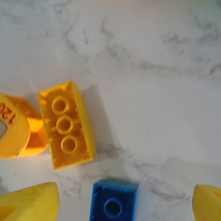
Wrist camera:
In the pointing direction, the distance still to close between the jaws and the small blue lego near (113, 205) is 3.8 cm.
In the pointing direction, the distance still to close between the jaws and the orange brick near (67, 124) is 7.6 cm.
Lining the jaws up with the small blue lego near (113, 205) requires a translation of 0.9 cm left and 4.9 cm down.
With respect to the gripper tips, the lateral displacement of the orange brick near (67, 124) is 4.7 cm left.
